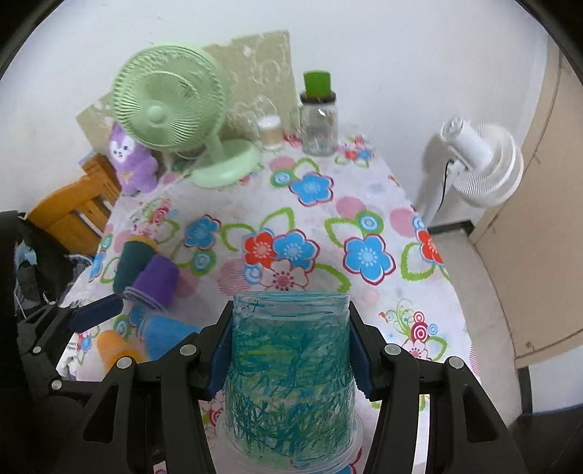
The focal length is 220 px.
(1) How far away does the spot at pixel column 158, row 241 sit from the point where this was shot?
A) 22.9 centimeters
B) 69.6 centimeters
C) 39.9 centimeters
Solution: C)
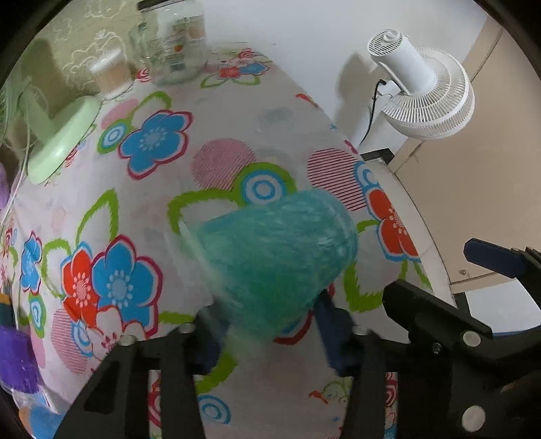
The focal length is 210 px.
(2) How far away does the spot at pixel column 422, row 268 sit from the point where this was shot?
A) 14.8 centimeters
B) 28.4 centimeters
Solution: A)
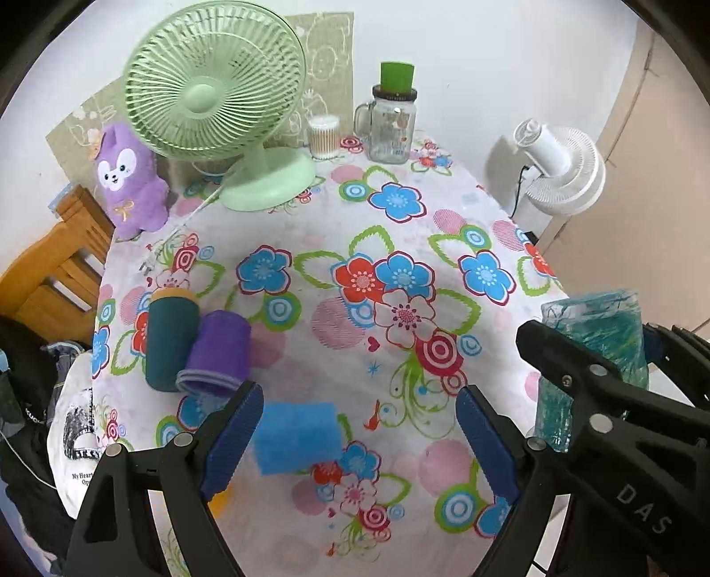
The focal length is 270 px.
(3) How far away does the spot at pixel column 360, row 433 sit from the point where this was shot?
A) 24.9 centimeters
B) 16.9 centimeters
Solution: A)
